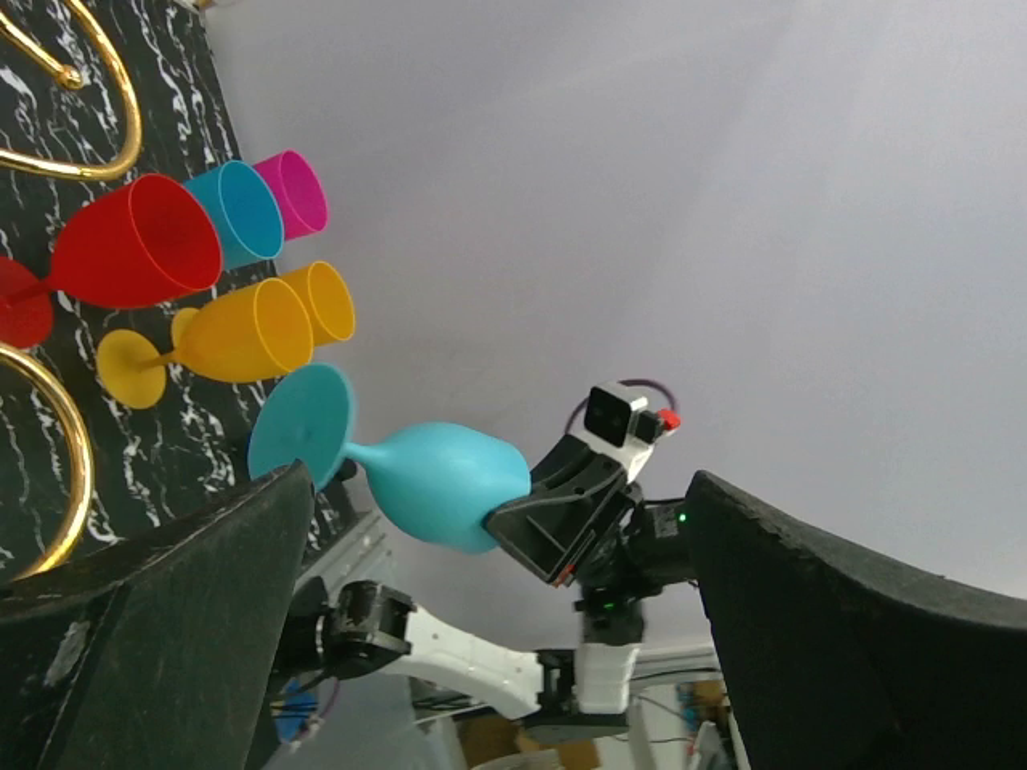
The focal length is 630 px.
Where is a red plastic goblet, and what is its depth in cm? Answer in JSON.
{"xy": [140, 247], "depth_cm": 39.5}
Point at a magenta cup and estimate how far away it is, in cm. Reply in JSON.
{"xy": [286, 172], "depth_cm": 61.3}
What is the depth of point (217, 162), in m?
0.78
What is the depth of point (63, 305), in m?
0.52
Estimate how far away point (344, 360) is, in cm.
90.9
